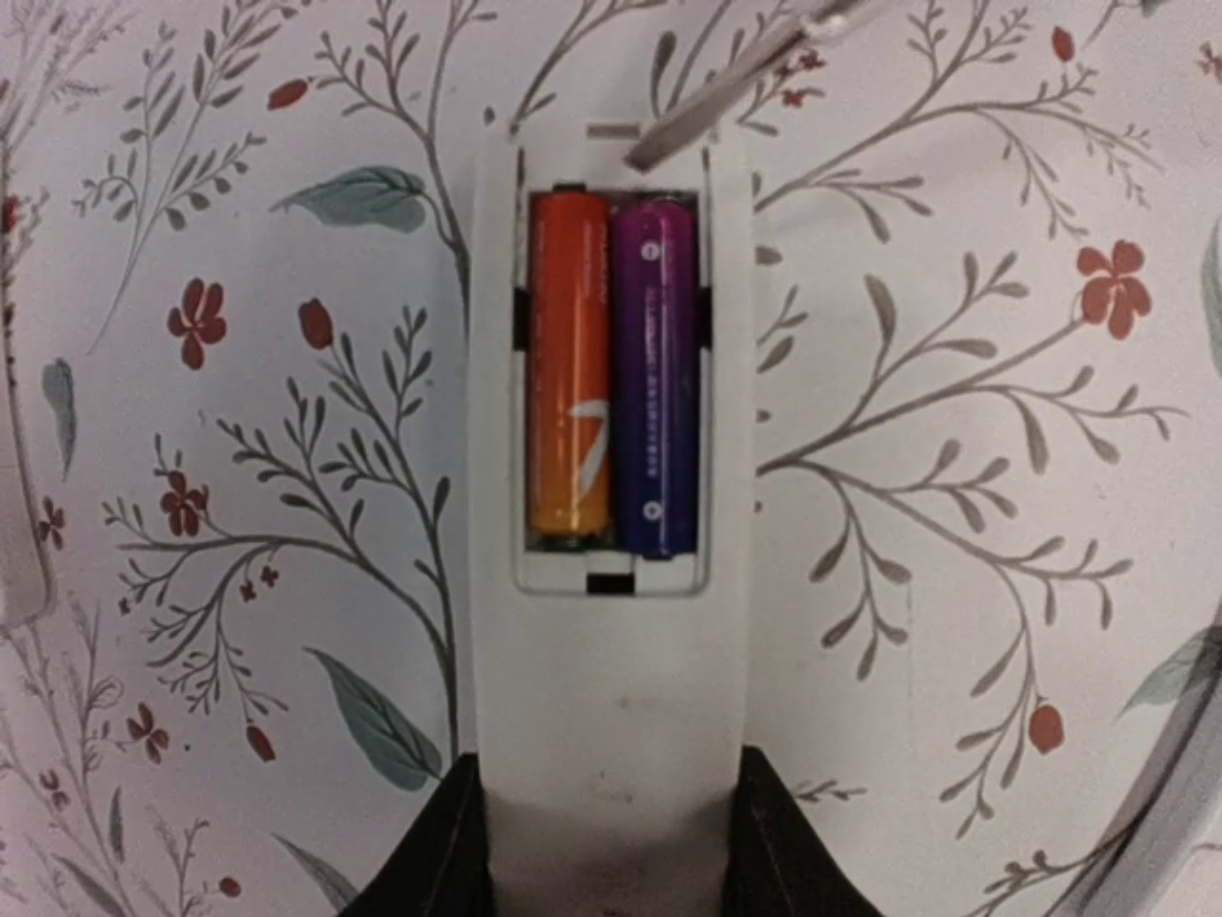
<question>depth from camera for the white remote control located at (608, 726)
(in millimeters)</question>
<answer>77</answer>
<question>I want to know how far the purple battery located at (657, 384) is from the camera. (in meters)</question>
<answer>0.077</answer>
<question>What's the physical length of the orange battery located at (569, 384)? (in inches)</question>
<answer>1.7</answer>
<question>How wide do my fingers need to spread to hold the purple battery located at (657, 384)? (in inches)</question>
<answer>0.4</answer>
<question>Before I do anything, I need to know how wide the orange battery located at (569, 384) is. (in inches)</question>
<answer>0.4</answer>
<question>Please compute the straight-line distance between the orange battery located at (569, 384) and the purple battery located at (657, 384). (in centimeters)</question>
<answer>1.0</answer>
